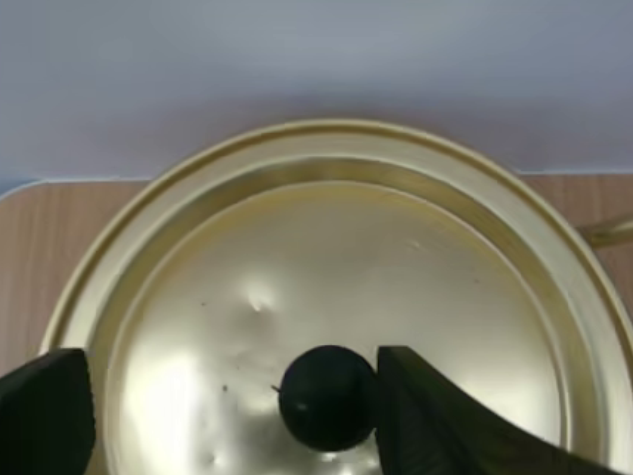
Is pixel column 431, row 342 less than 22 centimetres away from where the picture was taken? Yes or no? yes
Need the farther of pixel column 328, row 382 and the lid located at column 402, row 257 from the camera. the lid located at column 402, row 257
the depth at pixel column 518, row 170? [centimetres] 25.1 centimetres
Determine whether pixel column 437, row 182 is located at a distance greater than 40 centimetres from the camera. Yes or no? no
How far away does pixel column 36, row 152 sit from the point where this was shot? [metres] 0.238 metres
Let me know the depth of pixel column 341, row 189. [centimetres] 18.0 centimetres
